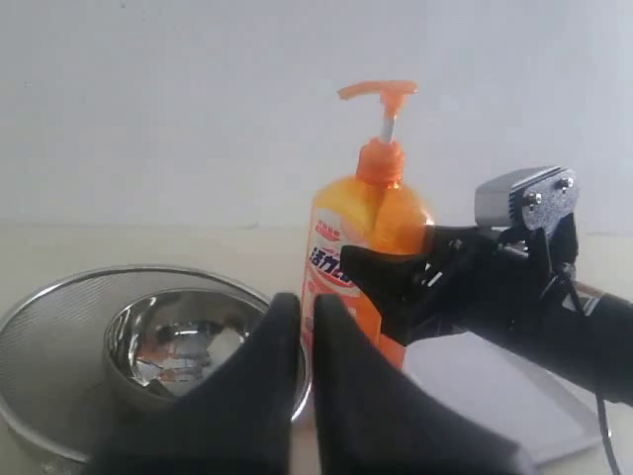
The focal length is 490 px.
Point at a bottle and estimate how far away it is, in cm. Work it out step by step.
Pixel: (368, 210)
Endpoints: (313, 204), (424, 228)
Apparent size = sqrt((424 - 313)^2 + (228 - 204)^2) = 114 px
Real size ≈ 8.3 cm
Depth = focal length * real size / apparent size = 490 * 8.3 / 114 = 35.7 cm
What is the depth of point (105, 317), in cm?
37.3
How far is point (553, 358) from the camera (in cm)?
28.8
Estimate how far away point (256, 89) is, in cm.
60.3
